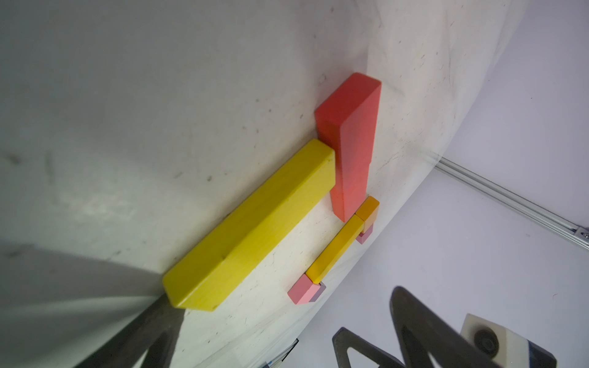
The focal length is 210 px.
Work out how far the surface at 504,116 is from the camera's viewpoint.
0.476 meters
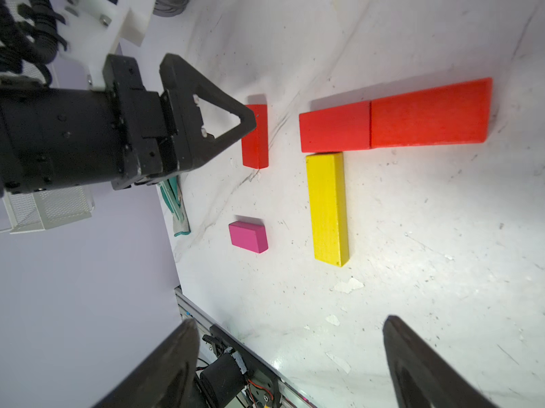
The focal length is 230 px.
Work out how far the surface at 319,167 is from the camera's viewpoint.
0.183 meters
